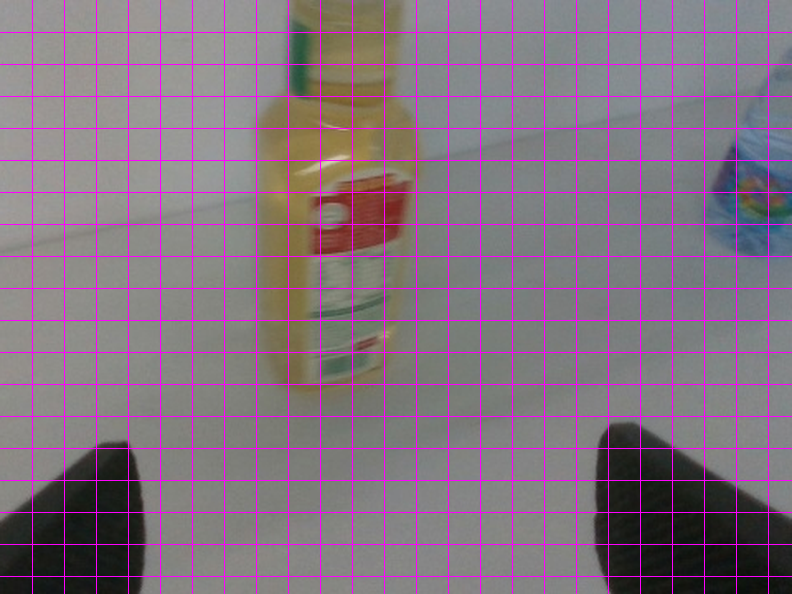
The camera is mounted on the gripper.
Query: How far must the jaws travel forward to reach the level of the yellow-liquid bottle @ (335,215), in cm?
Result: 19.0 cm
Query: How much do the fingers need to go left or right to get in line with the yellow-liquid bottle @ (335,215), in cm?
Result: left: 1.0 cm
